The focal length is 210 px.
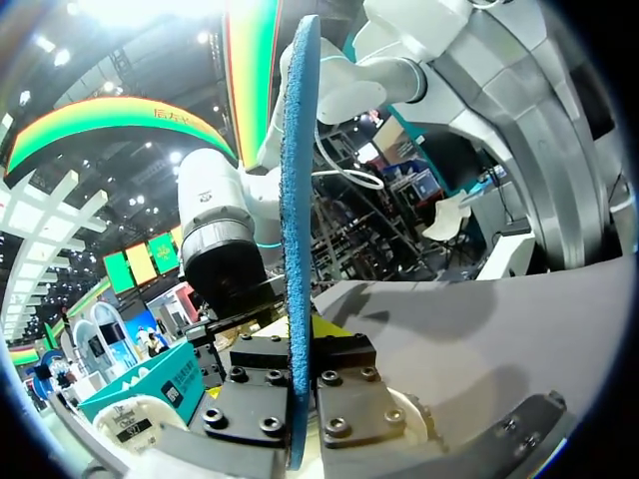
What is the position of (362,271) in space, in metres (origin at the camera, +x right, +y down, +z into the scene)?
(0.604, 0.394, 2.454)

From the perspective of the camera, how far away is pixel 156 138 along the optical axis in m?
3.609

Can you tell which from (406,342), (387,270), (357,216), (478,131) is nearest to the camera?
(406,342)

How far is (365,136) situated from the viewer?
6.750 metres

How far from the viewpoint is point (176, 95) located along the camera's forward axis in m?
3.242

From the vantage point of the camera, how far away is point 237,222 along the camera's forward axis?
0.167 meters

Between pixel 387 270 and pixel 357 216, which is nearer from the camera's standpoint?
pixel 357 216

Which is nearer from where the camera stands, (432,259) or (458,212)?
(458,212)

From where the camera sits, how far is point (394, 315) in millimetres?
368

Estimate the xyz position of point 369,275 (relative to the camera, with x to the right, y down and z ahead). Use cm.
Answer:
(69.1, 44.4, 244.5)

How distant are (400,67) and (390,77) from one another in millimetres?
50

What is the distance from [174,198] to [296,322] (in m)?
7.591

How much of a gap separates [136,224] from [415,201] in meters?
8.627

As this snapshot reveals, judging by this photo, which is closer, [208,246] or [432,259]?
[208,246]

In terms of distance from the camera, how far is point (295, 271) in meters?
0.064

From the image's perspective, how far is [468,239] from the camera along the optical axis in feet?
6.266

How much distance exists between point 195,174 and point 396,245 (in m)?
2.270

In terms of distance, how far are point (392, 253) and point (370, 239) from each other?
31.7 centimetres

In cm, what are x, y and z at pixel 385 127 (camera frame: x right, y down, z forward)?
(269.9, -409.1, 664.7)

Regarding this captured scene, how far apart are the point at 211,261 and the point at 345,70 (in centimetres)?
35.7

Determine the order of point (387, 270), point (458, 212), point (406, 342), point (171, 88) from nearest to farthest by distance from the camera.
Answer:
point (406, 342)
point (458, 212)
point (387, 270)
point (171, 88)

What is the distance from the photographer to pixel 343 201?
7.229 feet

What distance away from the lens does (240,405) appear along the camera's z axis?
0.048 m
